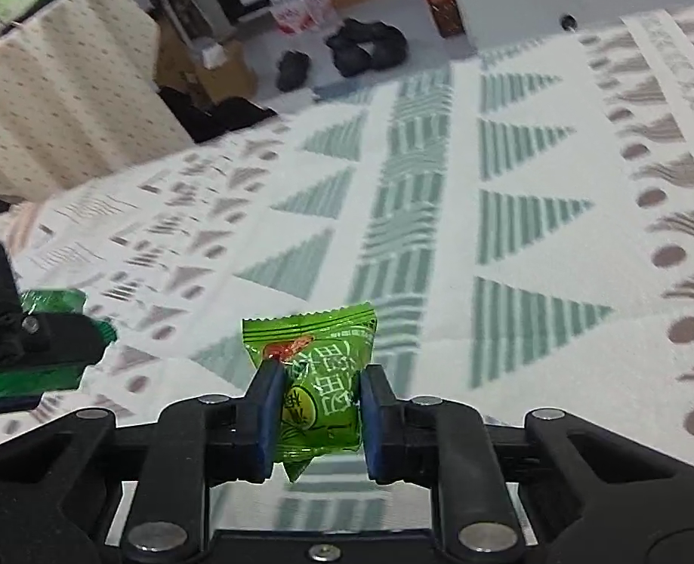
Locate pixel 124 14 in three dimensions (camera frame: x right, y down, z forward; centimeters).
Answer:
(-40.0, -47.8, 87.9)

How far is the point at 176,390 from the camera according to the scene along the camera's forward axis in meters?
0.330

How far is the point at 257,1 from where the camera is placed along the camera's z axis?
3.031 m

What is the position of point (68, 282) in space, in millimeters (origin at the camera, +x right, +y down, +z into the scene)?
(-283, 4, 526)

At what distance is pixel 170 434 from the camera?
0.269 ft

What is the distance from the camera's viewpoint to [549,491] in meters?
0.076

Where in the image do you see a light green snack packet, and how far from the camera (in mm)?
(316,383), 132 mm

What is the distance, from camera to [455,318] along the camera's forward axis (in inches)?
11.26

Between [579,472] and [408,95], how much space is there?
466mm

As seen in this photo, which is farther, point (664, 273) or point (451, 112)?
point (451, 112)

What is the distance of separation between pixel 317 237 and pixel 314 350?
260 mm

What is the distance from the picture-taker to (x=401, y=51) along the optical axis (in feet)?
5.567

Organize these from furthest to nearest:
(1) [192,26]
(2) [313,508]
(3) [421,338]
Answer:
(1) [192,26] → (3) [421,338] → (2) [313,508]

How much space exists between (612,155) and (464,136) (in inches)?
4.84

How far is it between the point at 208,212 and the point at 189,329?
164 mm

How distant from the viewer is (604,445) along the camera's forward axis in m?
0.079

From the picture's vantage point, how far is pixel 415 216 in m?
0.364

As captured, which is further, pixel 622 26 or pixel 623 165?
pixel 622 26
